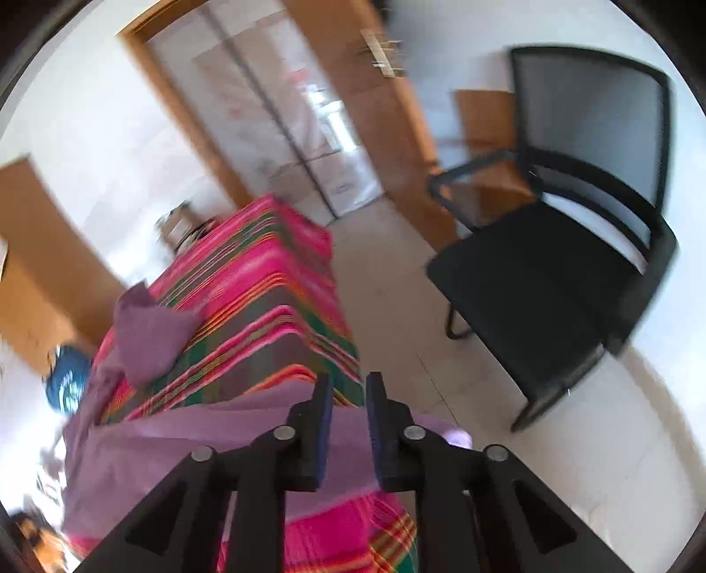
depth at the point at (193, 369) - 10.4 inches.
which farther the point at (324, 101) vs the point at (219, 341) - The point at (324, 101).
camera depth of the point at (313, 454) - 2.9 inches.
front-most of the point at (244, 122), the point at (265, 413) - The point at (265, 413).
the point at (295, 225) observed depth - 22.6 inches.
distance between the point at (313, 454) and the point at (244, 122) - 71.5 inches.
